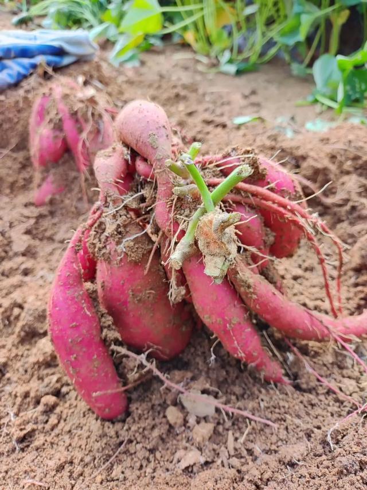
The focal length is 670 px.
Roughly how long would you say the pink sweet potato near column 137, row 278 is (mm)? Tell me briefly.
Somewhere around 185 millimetres.

Which would be longer on a tape measure, the sweet potato stem near column 214, row 200 or the thin fibrous root near column 184, row 391? Answer in a sentence.
That's the thin fibrous root.

What's the distance from my viewpoint to the pink sweet potato near column 137, row 278 (mm)? Answer in a sentence.
It's about 568 millimetres away.

How long would the sweet potato root near column 82, row 339 be if I held it up to a ruler (mm)? Tell me briefly.
157 millimetres, roughly.

Any idea how wide the thin fibrous root near column 184, row 391 is (mm)? Tell me briefly.
Roughly 4 millimetres.

